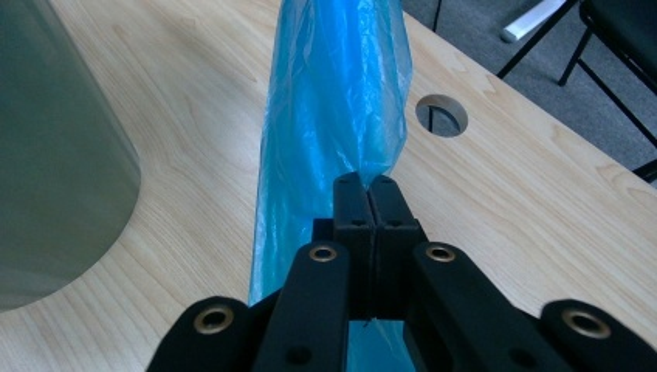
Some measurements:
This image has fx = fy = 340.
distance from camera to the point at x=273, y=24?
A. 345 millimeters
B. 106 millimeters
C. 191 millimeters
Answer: A.
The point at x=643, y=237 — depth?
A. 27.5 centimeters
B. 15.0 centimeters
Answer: A.
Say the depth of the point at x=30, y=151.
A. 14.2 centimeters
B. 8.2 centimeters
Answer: A.
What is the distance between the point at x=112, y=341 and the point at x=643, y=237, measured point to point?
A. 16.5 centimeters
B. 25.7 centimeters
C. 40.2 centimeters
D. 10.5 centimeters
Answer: C.
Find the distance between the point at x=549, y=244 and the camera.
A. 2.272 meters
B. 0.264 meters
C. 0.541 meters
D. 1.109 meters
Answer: B.
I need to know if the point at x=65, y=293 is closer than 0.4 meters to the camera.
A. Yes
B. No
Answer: A.
